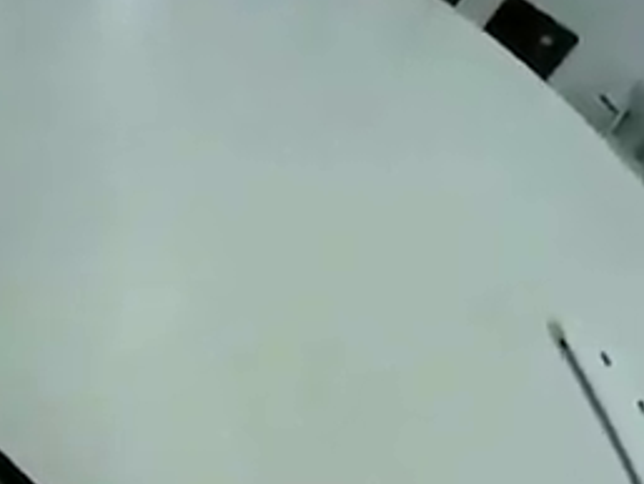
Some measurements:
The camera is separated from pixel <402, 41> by 626mm.
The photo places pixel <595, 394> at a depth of 240mm.
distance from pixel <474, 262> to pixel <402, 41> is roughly 436mm
